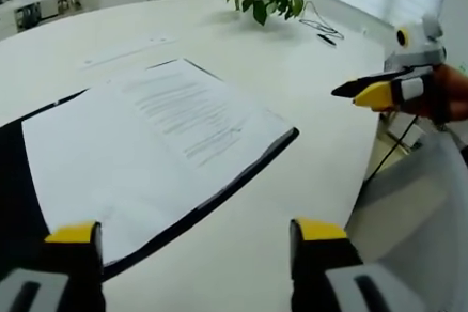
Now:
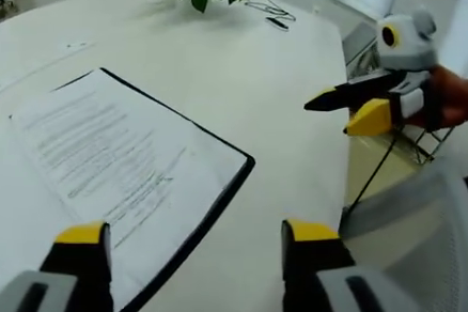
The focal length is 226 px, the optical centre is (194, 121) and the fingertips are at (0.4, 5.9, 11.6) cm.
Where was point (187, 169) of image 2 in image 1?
[252, 127]
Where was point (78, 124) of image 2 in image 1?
[169, 91]
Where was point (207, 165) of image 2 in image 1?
[266, 127]
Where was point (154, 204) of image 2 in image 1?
[228, 144]
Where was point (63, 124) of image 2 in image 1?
[157, 90]
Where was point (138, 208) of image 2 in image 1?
[216, 145]
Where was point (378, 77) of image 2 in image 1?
[394, 72]
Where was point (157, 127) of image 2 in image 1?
[230, 100]
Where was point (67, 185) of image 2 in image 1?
[163, 126]
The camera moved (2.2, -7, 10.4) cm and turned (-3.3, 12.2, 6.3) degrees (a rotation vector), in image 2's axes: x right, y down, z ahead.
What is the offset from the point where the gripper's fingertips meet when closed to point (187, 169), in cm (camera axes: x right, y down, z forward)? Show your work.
In image 1: (252, 127)
Lens distortion: small
Without the rotation = (252, 127) rotated by (3.3, -12.2, -6.3) degrees = (202, 110)
Parallax in y = 110 − 169 = -59 px
Pixels from centre = 110 − 121 = -11 px
Depth = (focal length × move down − pixels from centre × move ahead) / parallax = (226 × (-7) − (-11) × 10.4) / (-59) = (-1582 − (-114.4)) / (-59) = -1467.6 / (-59) = 24.9 cm
Right of the camera = (x − centre x) × depth / focal length = (187 − 194) × 24.9 / 226 = -0.8 cm
Down from the camera = (y − centre y) × depth / focal length = (169 − 121) × 24.9 / 226 = 5.3 cm
Offset = (right, down, depth) − fingertips = (-0.8, 5.3, 24.9) − (0.4, 5.9, 11.6) = (-1.2, -0.6, 13.3) cm
Is that point where the fingertips would close? no
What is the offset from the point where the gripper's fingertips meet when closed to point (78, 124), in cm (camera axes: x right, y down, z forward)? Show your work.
In image 1: (169, 91)
Lens distortion: large, but it mostly cancels out here
Without the rotation = (169, 91) rotated by (3.3, -12.2, -6.3) degrees = (114, 82)
Parallax in y = 82 − 124 = -42 px
Pixels from centre = 82 − 121 = -39 px
Depth = (focal length × move down − pixels from centre × move ahead) / parallax = (226 × (-7) − (-39) × 10.4) / (-42) = (-1582 − (-405.6)) / (-42) = -1176.4 / (-42) = 28.0 cm
Right of the camera ≈ -16.0 cm
Down from the camera ≈ 0.5 cm
Offset = (right, down, depth) − fingertips = (-16.0, 0.5, 28.0) − (0.4, 5.9, 11.6) = (-16.4, -5.4, 16.4) cm
Is that point where the fingertips would close? no
